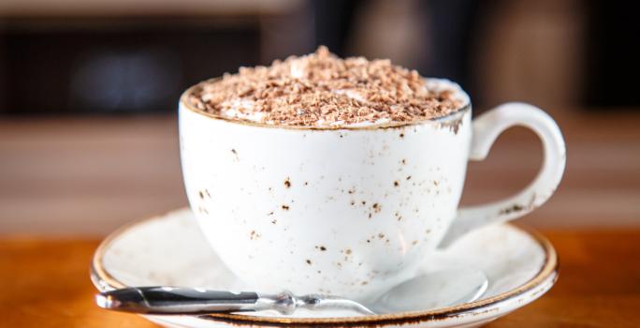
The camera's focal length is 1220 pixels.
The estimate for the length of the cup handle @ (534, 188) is 5.9 cm.
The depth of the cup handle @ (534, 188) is 43.8 cm.
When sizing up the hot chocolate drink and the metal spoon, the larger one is the metal spoon.
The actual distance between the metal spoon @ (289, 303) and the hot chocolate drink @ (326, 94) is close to 7.3 cm.
